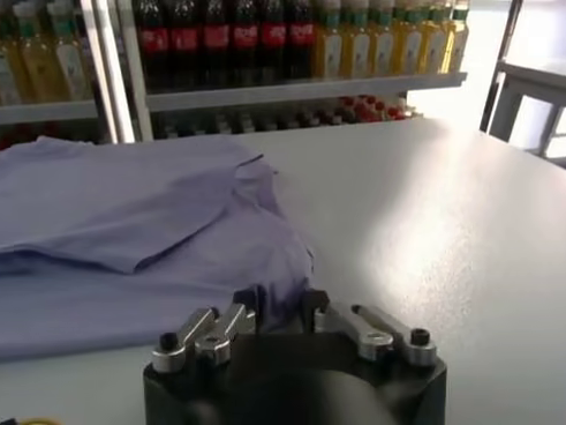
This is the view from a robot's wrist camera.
[request] Say how much deeper the spot at pixel (149, 71) sits than the spot at pixel (294, 228).
[reply] 60.2cm.
[request] Which object has the greater depth, the spot at pixel (462, 183) or the spot at pixel (14, 262)?
[reply] The spot at pixel (462, 183).
[request] Tell me which of the spot at pixel (281, 133) and the spot at pixel (452, 286) sits nearer to the lens.
[reply] The spot at pixel (452, 286).
[request] Is the camera more than 200cm away from the spot at pixel (189, 19)?
[reply] No.
[request] Can you estimate how far the spot at pixel (462, 183) is from the spot at pixel (281, 133)?
[reply] 20.9cm.
[request] Let me check the distance from the spot at pixel (149, 71) to the spot at pixel (294, 228).
[reply] 76.5cm.
